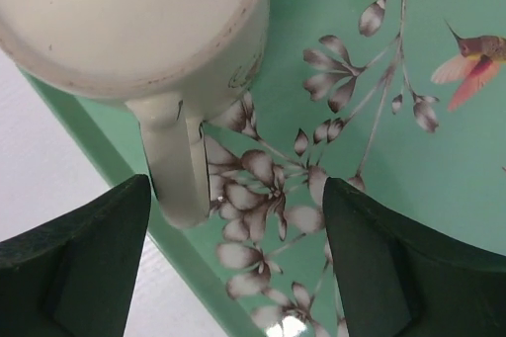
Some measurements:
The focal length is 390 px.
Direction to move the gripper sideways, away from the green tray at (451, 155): left.
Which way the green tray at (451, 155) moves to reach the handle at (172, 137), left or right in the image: left.
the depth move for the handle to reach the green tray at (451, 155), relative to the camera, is farther
